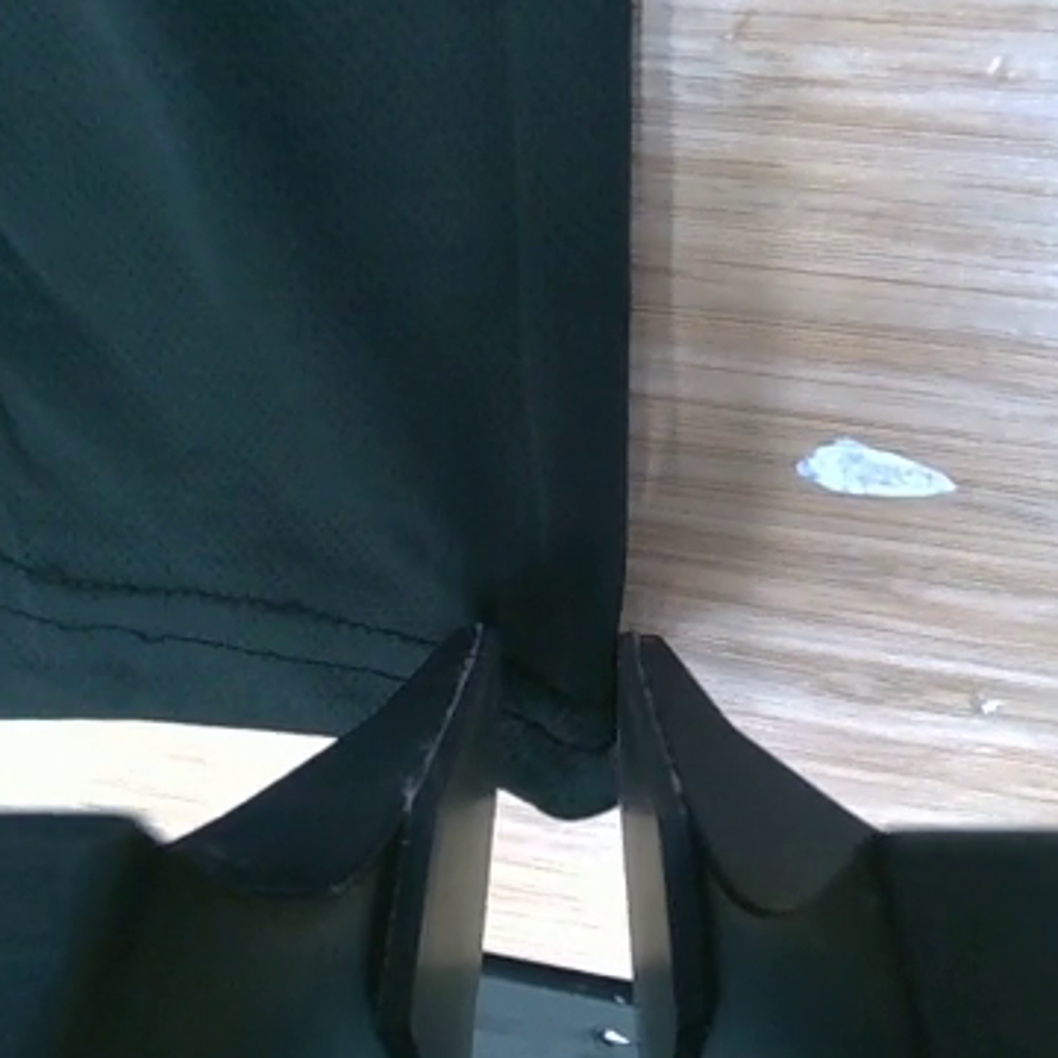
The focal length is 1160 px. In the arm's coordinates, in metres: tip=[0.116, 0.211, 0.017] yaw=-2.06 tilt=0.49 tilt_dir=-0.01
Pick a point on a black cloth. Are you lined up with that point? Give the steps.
Black cloth: at (130, 198)
Where the gripper would land: (563, 645)
Gap right in the image ~ -0.056 m
Gap up in the image ~ 0.056 m
Image right, in the arm's axes = (cos(yaw), sin(yaw)) = (cos(-2.06), sin(-2.06)) = (-0.470, -0.883)
Image up, in the arm's axes = (-sin(yaw), cos(yaw)) = (0.883, -0.470)
Move = gap right * image right + gap up * image up = -0.056 * (-0.470, -0.883) + 0.056 * (0.883, -0.470) = (0.076, 0.023) m
Target = tip + move = (0.116, 0.211) + (0.076, 0.023) = (0.192, 0.234) m
Length of the move = sqrt(0.076**2 + 0.023**2) = 0.079 m
Lined up (within 0.02 m)? 0.079 >= 0.02, so no
